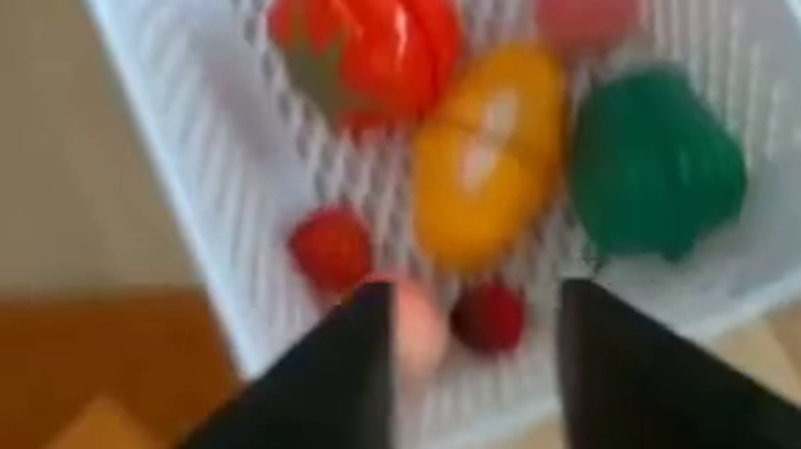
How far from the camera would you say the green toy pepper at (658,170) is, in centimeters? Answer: 24.2
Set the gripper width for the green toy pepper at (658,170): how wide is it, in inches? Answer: 1.8
